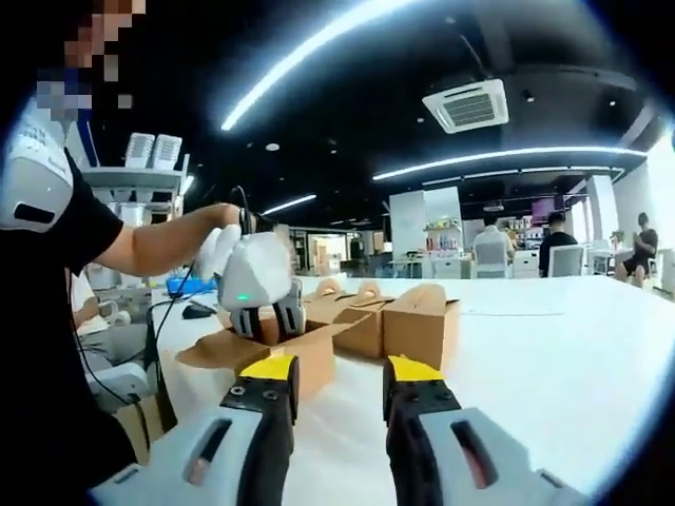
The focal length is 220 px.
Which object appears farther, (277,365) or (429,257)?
(429,257)

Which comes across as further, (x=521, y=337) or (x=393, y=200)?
(x=393, y=200)

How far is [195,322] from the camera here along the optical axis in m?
0.50

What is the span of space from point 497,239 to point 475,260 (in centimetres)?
39.7

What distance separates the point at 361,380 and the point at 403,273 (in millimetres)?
4399

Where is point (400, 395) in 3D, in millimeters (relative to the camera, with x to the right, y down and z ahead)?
(22, 53, 70)

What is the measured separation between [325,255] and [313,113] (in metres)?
3.39

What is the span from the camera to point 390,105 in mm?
2184

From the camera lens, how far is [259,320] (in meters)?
0.26

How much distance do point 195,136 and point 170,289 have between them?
8.947ft

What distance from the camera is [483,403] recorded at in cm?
16.5

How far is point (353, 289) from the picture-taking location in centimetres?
102.2

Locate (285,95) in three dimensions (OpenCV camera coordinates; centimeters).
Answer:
(-62.6, -179.5, 198.5)

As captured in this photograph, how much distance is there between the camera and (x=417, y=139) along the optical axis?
2.89 m

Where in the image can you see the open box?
(301, 364)

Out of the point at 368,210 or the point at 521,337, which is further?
the point at 368,210

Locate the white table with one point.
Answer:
[548, 369]

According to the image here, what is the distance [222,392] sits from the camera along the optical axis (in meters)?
0.21

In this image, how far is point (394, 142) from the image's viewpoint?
3.05 m
